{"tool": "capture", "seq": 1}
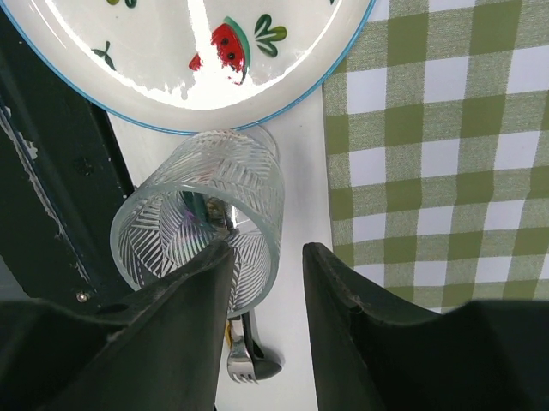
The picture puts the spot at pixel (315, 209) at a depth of 25 cm.
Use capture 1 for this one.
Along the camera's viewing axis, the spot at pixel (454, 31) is 19 cm out.
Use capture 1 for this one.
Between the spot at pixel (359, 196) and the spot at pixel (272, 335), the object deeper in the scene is the spot at pixel (272, 335).
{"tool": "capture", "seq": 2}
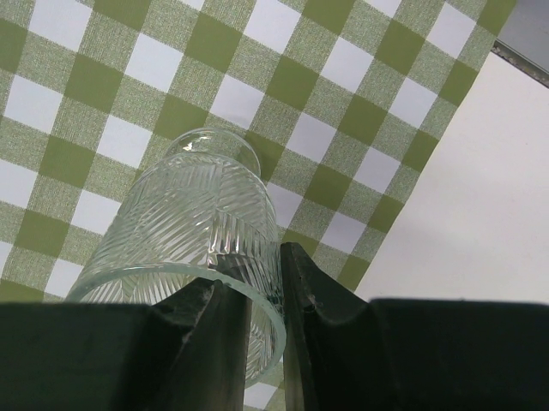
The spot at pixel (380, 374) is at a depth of 3 cm.
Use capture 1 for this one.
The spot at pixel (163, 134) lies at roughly 23 cm from the camera.
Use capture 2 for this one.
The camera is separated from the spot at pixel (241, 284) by 9 cm.
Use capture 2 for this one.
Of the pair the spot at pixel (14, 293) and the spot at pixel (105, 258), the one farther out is the spot at pixel (14, 293).
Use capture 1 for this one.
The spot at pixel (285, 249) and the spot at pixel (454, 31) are 18 cm apart.
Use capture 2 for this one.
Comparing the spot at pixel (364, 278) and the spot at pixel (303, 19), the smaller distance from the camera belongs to the spot at pixel (303, 19).
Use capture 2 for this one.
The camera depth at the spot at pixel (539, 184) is 24 cm.
